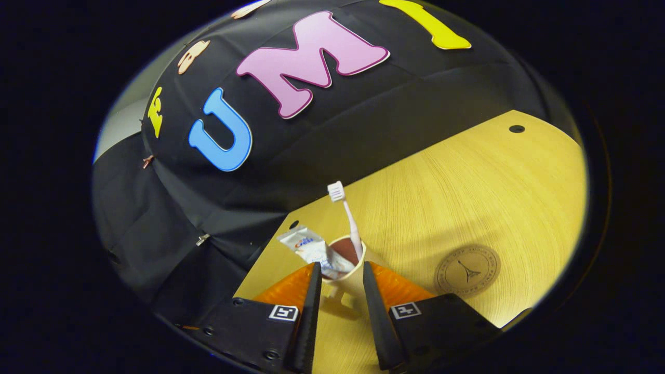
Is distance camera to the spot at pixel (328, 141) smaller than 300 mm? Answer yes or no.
no

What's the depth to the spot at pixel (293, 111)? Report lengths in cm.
roughly 42.9 cm

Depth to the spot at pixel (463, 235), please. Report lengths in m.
roughly 0.186 m

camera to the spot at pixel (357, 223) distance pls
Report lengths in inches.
roughly 16.0 in

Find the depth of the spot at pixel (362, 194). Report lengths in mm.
roughly 502 mm

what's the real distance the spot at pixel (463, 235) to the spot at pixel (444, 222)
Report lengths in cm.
roughly 4.9 cm

